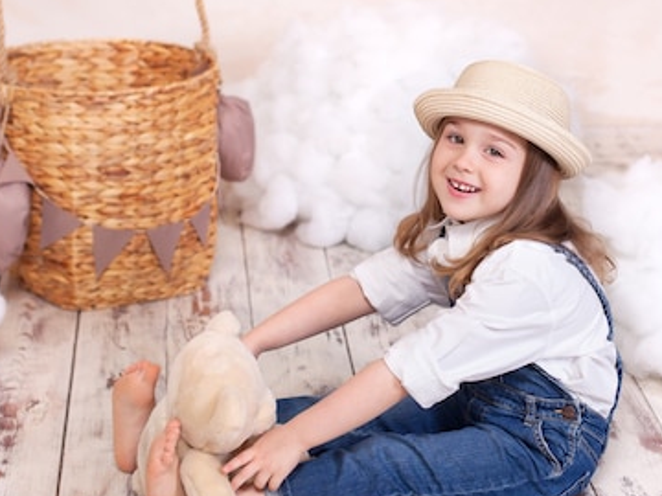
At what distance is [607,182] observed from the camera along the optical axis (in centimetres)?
211

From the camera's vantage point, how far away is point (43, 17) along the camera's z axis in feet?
9.34

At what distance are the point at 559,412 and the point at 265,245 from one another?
0.91 meters

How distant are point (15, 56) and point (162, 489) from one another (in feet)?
3.37

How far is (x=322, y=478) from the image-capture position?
60.8 inches

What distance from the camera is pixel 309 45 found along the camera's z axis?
251 centimetres

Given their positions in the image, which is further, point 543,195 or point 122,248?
point 122,248

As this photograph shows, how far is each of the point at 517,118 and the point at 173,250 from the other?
76 cm

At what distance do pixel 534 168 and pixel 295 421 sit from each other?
0.43m

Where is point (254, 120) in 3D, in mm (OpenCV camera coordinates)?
(-145, -244, 2508)

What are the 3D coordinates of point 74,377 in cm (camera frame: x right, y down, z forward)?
(-37, 19, 192)

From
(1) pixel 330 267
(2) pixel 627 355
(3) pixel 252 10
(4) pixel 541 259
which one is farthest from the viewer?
(3) pixel 252 10

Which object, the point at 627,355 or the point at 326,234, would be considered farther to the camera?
the point at 326,234

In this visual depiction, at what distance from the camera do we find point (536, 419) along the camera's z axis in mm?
1611

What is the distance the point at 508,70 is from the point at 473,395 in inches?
16.4

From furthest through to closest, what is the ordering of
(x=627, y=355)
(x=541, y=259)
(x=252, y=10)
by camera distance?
(x=252, y=10)
(x=627, y=355)
(x=541, y=259)

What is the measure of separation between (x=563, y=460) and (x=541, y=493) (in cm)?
5

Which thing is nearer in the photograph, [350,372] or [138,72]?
[350,372]

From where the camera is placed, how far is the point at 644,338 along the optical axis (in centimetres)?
194

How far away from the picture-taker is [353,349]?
6.62 feet

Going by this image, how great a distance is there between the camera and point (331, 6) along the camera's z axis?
2917mm

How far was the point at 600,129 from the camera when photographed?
10.0ft

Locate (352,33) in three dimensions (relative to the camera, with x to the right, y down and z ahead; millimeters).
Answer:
(40, -409, 2502)
